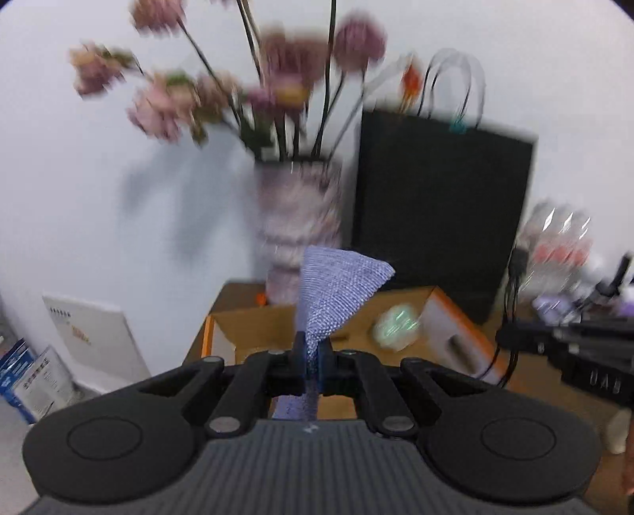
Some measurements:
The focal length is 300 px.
Estimate depth: the lilac woven fabric pouch at x=337, y=288.
A: 11.8 inches
B: 55.2 inches
C: 25.6 inches
D: 5.5 inches
-> D
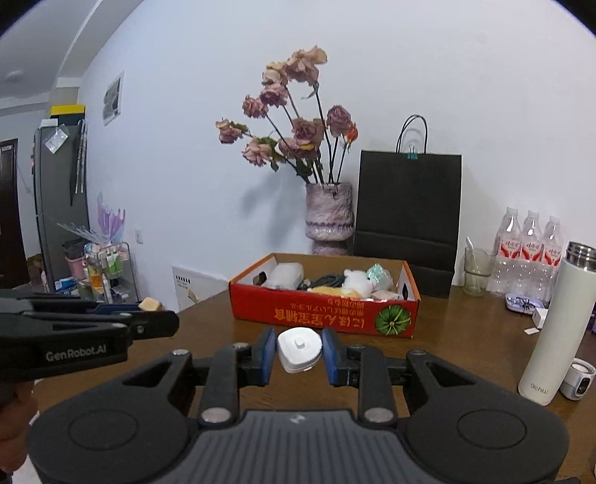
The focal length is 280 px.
Estimate depth: the white plug adapter at x=299, y=349.
A: 4.8 inches
B: 2.5 inches
-> A
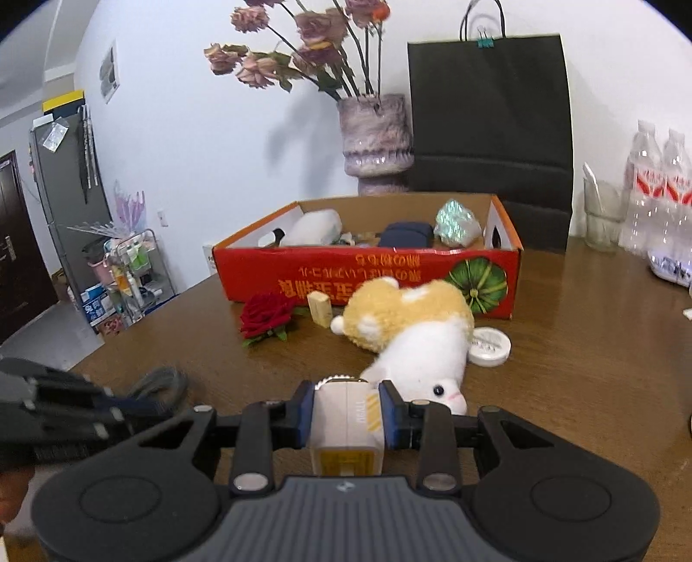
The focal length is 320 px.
Estimate depth: pixel x=356, y=345.
A: 2.6 inches
B: 10.8 inches
C: 21.9 inches
D: 5.3 inches
-> B
